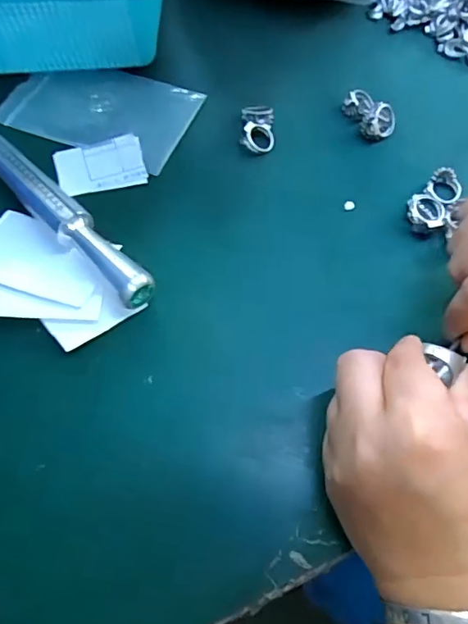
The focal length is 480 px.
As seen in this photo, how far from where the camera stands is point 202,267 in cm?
29.3

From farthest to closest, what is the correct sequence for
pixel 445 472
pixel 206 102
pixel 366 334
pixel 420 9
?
pixel 420 9, pixel 206 102, pixel 366 334, pixel 445 472

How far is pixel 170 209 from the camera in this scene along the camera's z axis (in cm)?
30.9

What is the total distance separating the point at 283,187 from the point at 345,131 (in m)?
0.068

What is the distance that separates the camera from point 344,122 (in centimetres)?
34.2

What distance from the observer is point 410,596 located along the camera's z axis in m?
0.177

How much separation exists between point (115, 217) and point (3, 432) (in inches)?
5.42

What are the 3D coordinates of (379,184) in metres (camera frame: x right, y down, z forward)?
(0.096, -0.083, 0.318)

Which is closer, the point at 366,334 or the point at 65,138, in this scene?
the point at 366,334

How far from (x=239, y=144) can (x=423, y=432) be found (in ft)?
0.756

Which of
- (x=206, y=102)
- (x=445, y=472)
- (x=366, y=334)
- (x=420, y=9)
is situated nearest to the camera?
(x=445, y=472)

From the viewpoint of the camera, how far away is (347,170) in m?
0.325

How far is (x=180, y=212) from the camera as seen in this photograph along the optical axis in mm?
309

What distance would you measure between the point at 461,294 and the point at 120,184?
0.212m

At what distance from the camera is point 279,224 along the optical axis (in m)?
0.307

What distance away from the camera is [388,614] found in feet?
0.603

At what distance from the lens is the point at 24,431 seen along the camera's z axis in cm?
24.6

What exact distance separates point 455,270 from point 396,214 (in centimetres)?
8.3

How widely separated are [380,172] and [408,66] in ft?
0.363

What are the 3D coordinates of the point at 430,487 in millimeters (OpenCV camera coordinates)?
(70, 62, 169)

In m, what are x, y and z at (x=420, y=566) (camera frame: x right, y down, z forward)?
(0.069, 0.094, 0.176)

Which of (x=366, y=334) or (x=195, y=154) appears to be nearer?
(x=366, y=334)
